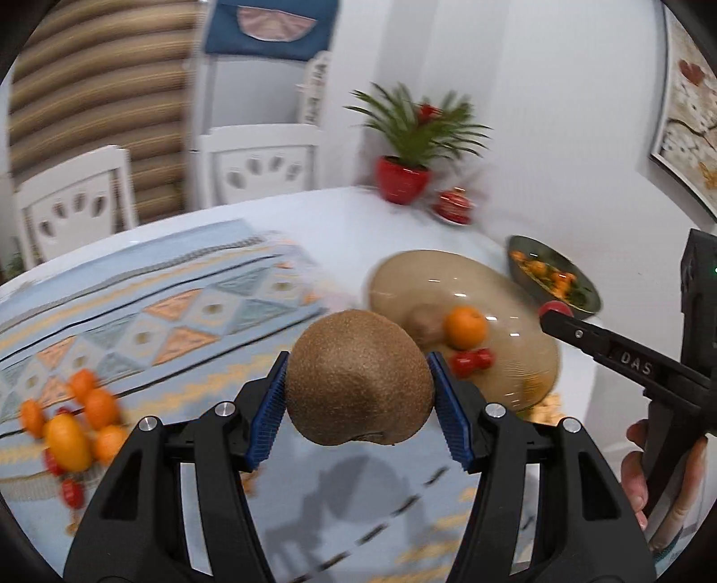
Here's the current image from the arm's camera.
Looking at pixel x=314, y=87 and pixel x=294, y=198, the one further back is pixel x=314, y=87.
Weighing pixel x=546, y=154 against pixel x=158, y=156 for camera distance, the nearer is pixel x=546, y=154.
Seen from the camera, pixel x=322, y=433 lies at a depth of 3.3 inches.
The distance from the camera to pixel x=209, y=377 is 9.5 inches.
From the viewpoint of this photo, pixel x=386, y=237 is 22.3 inches away.
Between pixel x=546, y=154 and pixel x=386, y=237, the distance is 18.3 inches.
